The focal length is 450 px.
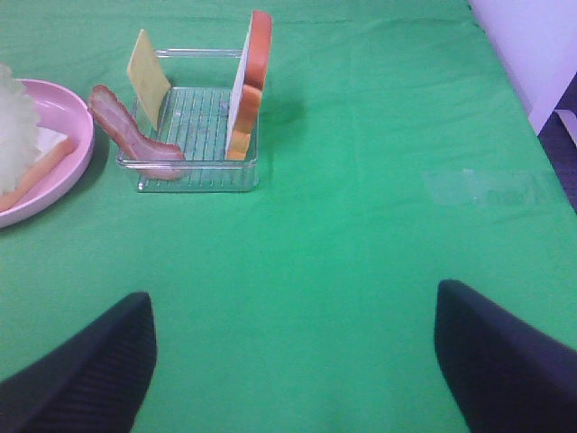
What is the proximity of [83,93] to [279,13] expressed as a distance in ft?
1.027

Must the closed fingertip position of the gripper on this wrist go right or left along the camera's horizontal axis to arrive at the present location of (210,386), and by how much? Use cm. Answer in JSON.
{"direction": "left", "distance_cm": 5.9}

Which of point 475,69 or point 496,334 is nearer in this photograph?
point 496,334

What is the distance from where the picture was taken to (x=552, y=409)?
72 mm

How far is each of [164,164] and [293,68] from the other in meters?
0.251

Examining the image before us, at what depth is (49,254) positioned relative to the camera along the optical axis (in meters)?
0.411

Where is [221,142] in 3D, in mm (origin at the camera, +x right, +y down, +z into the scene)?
(-76, -65, 509)

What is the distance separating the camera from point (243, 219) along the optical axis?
1.451 feet

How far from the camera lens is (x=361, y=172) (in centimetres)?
48.7

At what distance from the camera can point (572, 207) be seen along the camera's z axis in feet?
1.527

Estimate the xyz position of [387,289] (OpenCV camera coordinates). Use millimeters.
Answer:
(87, 79, 398)

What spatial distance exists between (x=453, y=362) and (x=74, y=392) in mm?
83

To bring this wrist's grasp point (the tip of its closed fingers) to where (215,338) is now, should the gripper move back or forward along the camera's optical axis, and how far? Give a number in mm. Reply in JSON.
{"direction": "forward", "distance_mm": 246}

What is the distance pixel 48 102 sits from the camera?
526 millimetres

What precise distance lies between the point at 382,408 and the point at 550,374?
11.50 inches

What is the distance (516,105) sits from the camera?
56.7cm

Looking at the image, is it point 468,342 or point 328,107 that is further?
point 328,107

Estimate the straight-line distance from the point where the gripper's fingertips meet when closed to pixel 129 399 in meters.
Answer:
0.043

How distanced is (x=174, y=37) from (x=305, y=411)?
520mm

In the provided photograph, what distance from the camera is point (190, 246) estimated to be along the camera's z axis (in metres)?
0.421

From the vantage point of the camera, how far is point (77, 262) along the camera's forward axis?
1.335 ft

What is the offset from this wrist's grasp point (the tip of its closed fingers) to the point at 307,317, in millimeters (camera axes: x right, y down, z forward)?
(16, 68, 259)

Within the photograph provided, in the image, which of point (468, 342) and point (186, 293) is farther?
point (186, 293)

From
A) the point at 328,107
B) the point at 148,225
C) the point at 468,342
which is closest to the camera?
the point at 468,342

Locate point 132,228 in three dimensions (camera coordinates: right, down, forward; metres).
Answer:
(-0.149, 0.027, 0.431)

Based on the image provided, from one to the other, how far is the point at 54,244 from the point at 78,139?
0.433 feet

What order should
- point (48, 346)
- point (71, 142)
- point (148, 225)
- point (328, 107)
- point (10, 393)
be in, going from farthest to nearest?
point (328, 107) → point (71, 142) → point (148, 225) → point (48, 346) → point (10, 393)
